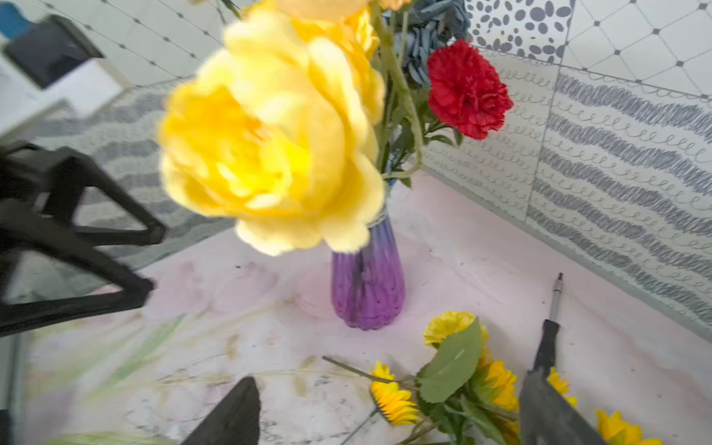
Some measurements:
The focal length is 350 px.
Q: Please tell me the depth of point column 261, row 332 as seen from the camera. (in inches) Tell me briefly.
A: Approximately 20.1 inches.
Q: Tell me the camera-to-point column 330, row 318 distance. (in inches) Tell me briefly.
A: Point column 330, row 318 sits about 20.2 inches away.
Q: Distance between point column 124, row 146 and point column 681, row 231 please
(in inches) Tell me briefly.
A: roughly 32.3 inches
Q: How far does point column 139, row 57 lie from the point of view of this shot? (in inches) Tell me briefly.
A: Its depth is about 21.1 inches.
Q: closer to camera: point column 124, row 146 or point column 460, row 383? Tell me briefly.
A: Point column 460, row 383 is the nearer one.
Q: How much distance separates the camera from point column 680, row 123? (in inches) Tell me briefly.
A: The depth is 14.9 inches.
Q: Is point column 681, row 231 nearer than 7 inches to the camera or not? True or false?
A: false
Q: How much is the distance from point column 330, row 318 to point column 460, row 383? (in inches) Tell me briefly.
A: Straight line: 8.6 inches.
